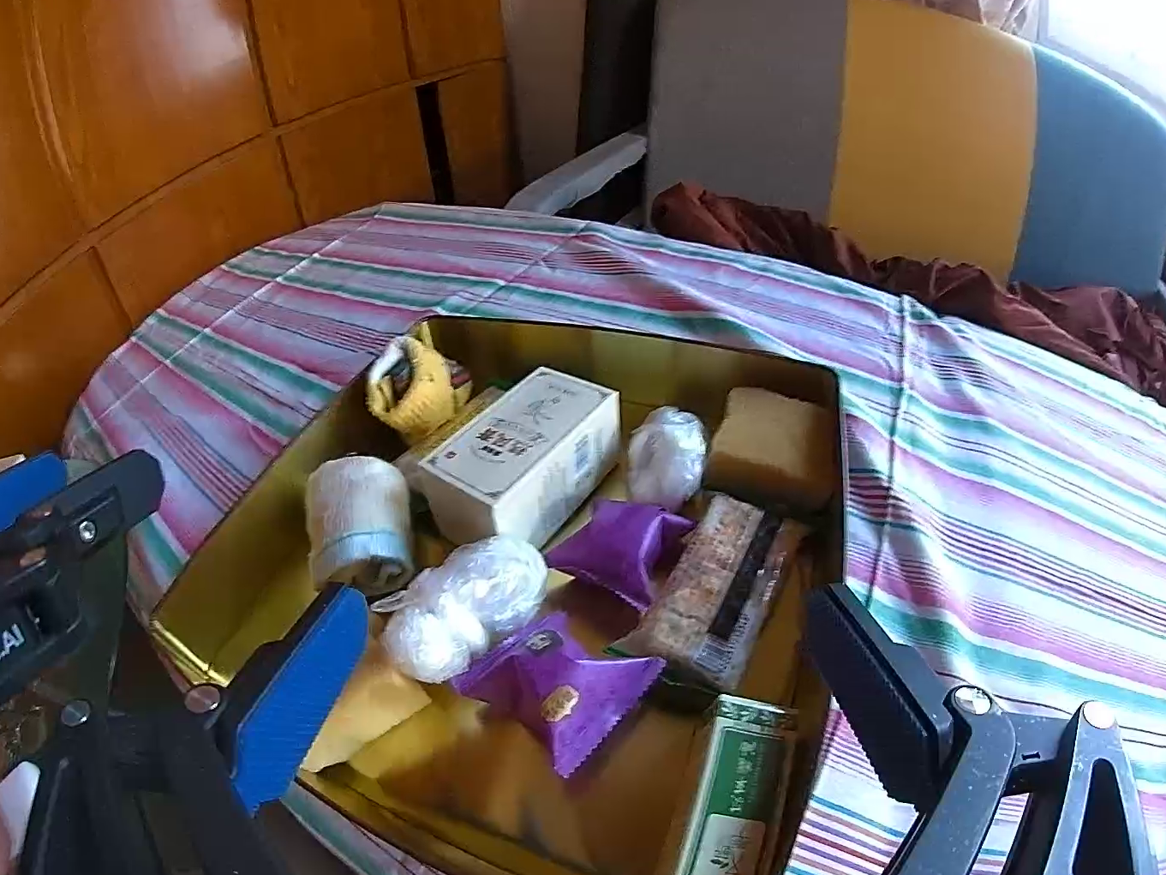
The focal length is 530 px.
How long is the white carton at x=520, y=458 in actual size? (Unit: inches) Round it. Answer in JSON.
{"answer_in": 4}

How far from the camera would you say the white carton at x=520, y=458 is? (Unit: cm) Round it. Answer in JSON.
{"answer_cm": 23}

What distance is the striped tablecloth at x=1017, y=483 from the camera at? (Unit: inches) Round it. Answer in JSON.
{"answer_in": 10}

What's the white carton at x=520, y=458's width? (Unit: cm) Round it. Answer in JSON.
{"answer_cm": 7}

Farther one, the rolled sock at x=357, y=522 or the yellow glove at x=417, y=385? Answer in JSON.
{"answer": "yellow glove"}

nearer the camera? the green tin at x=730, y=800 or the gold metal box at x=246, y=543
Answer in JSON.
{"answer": "green tin"}

